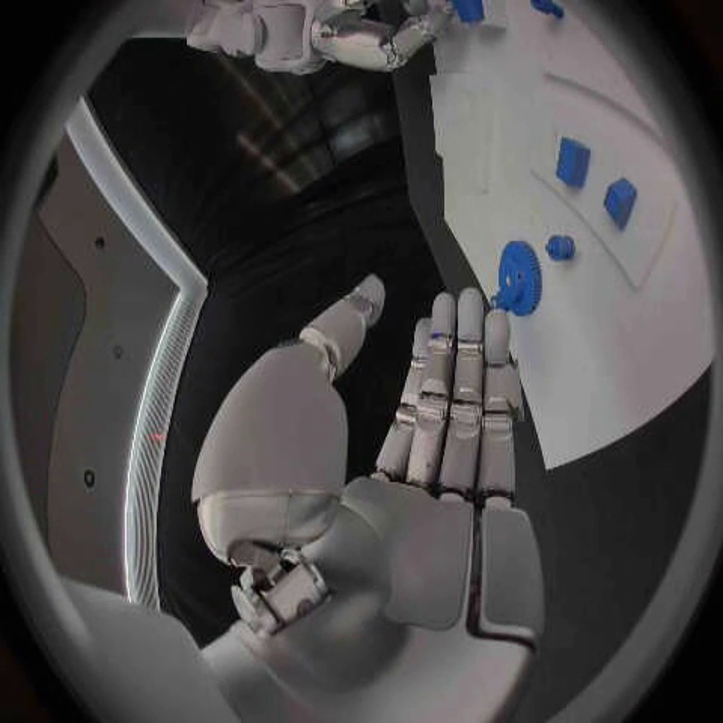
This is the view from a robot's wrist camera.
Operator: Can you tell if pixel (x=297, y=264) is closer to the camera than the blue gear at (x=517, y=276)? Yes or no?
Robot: no
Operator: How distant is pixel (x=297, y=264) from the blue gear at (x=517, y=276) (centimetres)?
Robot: 116.0 cm
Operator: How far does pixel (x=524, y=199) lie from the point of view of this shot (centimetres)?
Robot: 12.1 cm
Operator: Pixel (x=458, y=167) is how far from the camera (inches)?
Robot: 8.7 in
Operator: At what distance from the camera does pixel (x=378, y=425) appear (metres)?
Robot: 0.696 m
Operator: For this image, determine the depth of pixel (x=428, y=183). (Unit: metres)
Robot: 0.381 m
